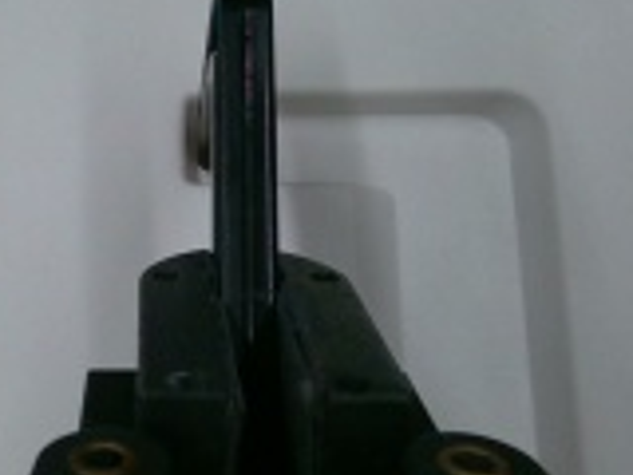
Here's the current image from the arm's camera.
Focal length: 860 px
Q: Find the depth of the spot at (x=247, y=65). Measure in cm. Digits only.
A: 10.5
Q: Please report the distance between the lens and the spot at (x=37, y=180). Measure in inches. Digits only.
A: 6.1
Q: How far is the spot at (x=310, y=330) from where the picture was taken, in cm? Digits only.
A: 8.8
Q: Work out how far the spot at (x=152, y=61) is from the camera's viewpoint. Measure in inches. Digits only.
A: 6.5
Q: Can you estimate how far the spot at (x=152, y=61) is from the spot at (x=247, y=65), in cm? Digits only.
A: 6.6
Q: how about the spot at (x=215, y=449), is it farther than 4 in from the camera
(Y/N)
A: N
